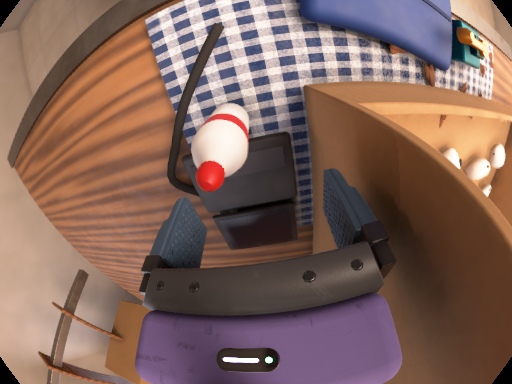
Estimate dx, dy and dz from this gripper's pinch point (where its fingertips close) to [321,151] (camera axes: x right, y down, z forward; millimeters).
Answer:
(82, -60, 89)

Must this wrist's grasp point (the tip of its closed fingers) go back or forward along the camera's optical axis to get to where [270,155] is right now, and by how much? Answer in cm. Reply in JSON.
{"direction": "forward", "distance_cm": 14.2}

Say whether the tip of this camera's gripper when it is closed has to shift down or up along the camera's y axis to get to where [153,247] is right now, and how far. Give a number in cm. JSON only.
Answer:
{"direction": "down", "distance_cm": 2.4}

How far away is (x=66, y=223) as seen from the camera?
420mm

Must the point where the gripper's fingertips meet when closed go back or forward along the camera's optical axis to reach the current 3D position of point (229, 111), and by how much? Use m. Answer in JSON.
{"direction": "forward", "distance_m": 0.065}

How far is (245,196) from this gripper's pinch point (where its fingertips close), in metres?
0.197

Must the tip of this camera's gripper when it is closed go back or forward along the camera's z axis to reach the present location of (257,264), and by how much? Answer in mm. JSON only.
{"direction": "back", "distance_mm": 66}

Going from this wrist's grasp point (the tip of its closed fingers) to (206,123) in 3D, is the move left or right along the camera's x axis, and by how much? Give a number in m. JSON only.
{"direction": "left", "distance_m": 0.050}

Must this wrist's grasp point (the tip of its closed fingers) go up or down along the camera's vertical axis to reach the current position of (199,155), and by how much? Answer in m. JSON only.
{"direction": "up", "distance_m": 0.039}

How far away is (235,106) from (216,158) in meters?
0.122

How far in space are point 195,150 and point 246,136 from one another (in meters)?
0.054

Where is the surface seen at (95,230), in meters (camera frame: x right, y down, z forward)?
(-0.528, 0.127, 0.431)

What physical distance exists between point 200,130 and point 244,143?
0.043 metres

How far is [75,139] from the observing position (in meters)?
0.246

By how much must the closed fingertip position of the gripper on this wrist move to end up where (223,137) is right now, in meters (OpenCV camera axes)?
(-0.029, -0.054, 0.017)

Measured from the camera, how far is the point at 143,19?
14.3cm

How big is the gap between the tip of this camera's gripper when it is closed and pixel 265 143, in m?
0.157

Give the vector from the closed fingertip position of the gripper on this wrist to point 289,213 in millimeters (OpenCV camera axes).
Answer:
(62, 32, 212)

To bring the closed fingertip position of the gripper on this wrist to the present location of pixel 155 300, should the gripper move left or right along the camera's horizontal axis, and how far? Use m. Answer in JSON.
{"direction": "left", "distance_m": 0.043}

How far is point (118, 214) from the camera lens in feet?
1.251
